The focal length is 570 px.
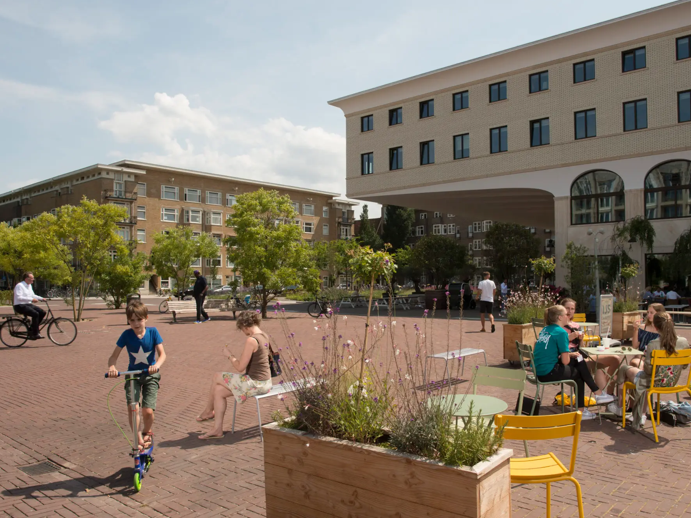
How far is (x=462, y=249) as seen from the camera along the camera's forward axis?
181 feet

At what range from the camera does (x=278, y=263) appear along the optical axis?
81.0 ft

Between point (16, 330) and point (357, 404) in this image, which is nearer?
point (357, 404)

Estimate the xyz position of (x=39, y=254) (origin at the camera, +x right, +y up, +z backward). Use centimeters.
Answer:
(-1268, 17, -2330)

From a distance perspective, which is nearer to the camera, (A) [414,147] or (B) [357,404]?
(B) [357,404]

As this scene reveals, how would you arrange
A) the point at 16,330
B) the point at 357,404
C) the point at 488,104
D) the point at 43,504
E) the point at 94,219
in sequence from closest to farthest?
the point at 357,404 → the point at 43,504 → the point at 16,330 → the point at 94,219 → the point at 488,104

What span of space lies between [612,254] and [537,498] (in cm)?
2600

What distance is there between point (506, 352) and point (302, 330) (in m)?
9.27

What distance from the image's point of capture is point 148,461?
5.14m

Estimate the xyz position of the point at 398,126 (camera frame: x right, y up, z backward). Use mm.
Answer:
(3230, 8016, -34296)

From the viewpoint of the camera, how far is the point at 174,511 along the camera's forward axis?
14.5ft

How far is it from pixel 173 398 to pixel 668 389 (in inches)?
253

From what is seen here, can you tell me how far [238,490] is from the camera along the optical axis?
4793 mm

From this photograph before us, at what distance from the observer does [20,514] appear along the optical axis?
14.4 ft

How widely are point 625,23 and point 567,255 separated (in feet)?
36.9

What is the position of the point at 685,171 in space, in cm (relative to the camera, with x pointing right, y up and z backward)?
(1550, 398, -2603)

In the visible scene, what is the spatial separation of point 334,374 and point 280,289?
20.7 metres

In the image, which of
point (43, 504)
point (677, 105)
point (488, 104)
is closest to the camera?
point (43, 504)

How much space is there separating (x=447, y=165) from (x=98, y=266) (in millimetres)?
19349

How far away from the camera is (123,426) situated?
22.5ft

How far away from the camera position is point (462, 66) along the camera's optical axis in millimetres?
31546

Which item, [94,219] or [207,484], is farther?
[94,219]

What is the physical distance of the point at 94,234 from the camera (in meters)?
22.1
